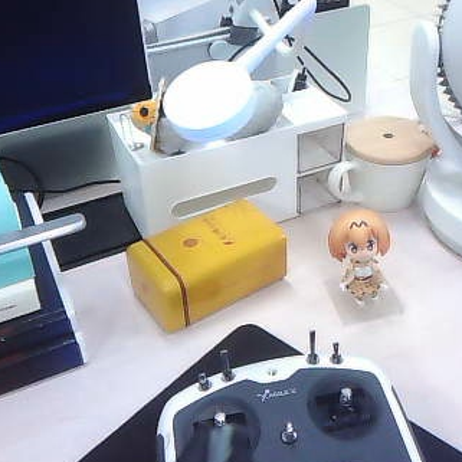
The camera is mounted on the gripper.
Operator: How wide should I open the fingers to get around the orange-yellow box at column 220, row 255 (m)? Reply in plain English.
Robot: The span of the orange-yellow box at column 220, row 255 from edge to edge is 0.091 meters.
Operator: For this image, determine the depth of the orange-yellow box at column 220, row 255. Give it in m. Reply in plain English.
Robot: Relative to the camera, the orange-yellow box at column 220, row 255 sits at a depth of 0.607 meters.
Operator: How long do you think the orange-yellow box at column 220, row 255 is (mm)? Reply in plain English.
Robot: Judging from the image, the orange-yellow box at column 220, row 255 is about 148 millimeters long.
